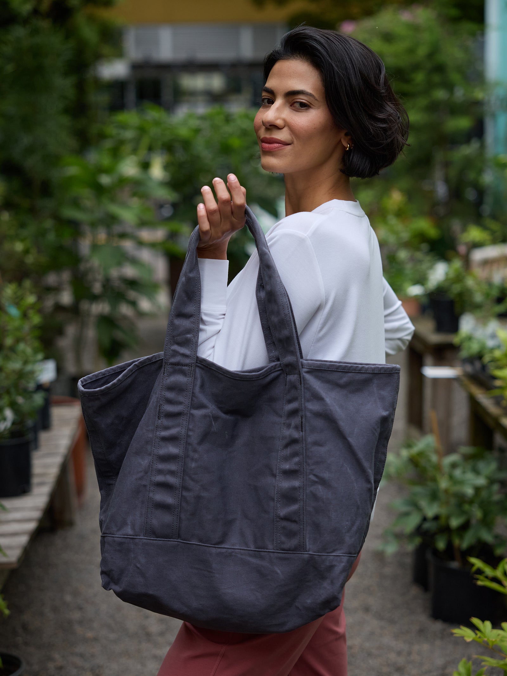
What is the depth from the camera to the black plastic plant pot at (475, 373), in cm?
313.7
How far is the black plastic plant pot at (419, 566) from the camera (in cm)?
284.2
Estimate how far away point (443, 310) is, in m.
3.926
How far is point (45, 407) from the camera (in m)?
3.066
